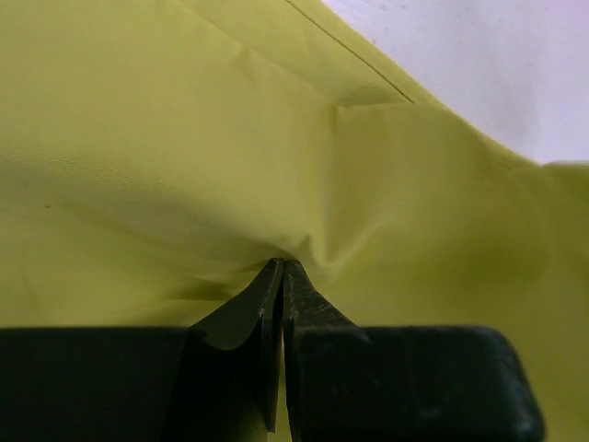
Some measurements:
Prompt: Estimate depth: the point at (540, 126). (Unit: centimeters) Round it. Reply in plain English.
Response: Somewhere near 27 cm.

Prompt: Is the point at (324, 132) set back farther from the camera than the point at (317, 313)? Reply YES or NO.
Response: YES.

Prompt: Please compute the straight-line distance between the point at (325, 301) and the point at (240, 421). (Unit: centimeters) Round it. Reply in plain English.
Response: roughly 4 cm

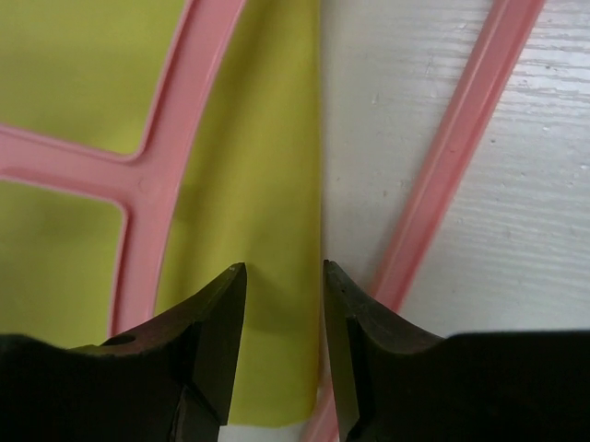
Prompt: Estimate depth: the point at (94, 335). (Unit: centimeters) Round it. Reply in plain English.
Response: Somewhere near 19 cm.

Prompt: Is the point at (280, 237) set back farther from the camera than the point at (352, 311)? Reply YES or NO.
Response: YES.

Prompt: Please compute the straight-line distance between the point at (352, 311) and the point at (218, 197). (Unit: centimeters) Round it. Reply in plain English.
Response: roughly 10 cm

